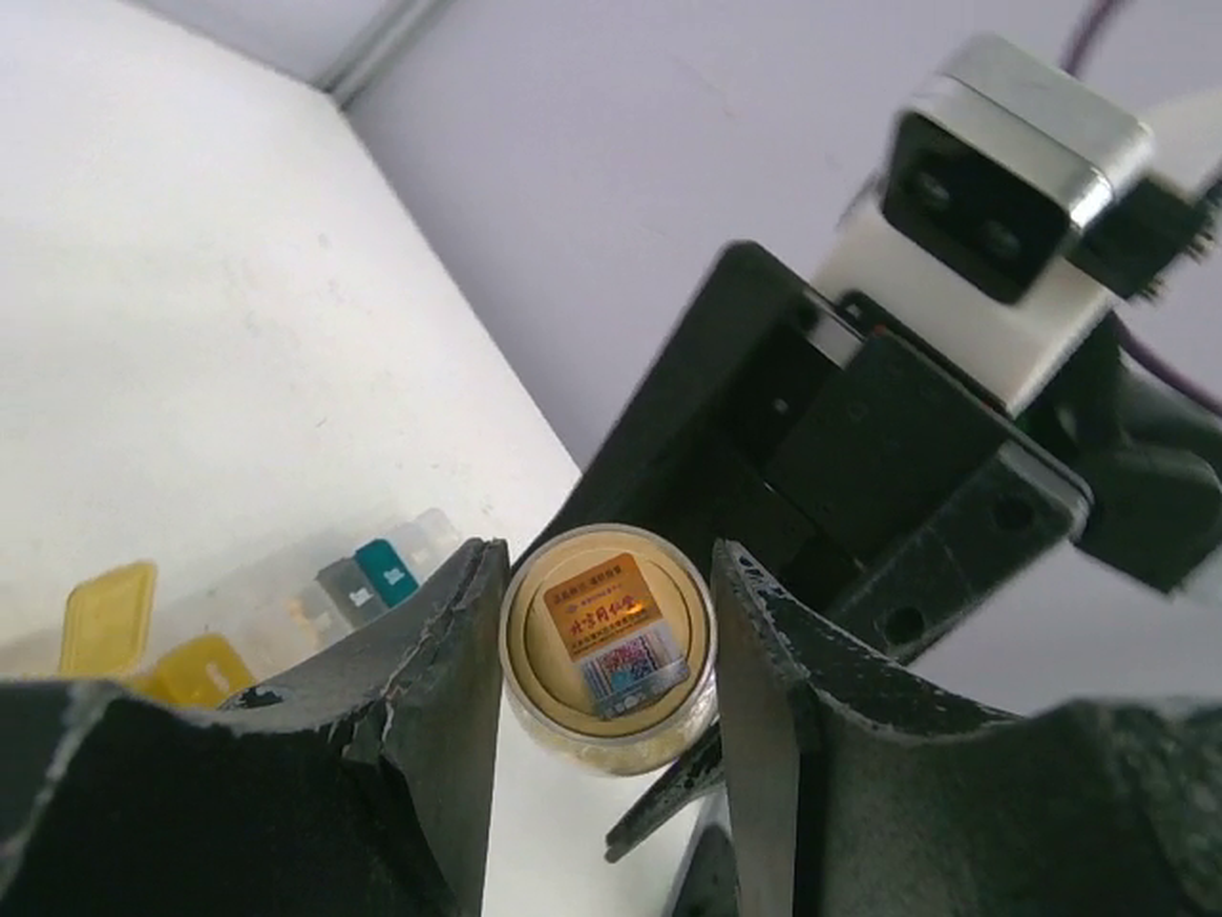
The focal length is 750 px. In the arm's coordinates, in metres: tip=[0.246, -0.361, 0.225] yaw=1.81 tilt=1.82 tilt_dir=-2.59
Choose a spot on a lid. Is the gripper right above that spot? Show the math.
Lid: pixel (621, 564)
Spot straight below the gripper: below the picture
Offset right in the picture: about -0.003 m
Offset up in the picture: about -0.011 m, after correcting for the viewing angle (in raw pixels, the point is above the landing spot)
Picture right, in the arm's axes = (cos(yaw), sin(yaw)) = (cos(1.81), sin(1.81)) = (-0.237, 0.972)
Picture up, in the arm's axes = (-sin(yaw), cos(yaw)) = (-0.972, -0.237)
Move = offset right * picture right + offset up * picture up = -0.003 * (-0.237, 0.972) + (-0.011) * (-0.972, -0.237) = (0.011, 0.000) m
Target = tip + move = (0.246, -0.361) + (0.011, 0.000) = (0.257, -0.361) m
Length of the move = sqrt(0.011^2 + 0.000^2) = 0.011 m
Lined up (within 0.02 m)? 0.011 < 0.02, so yes
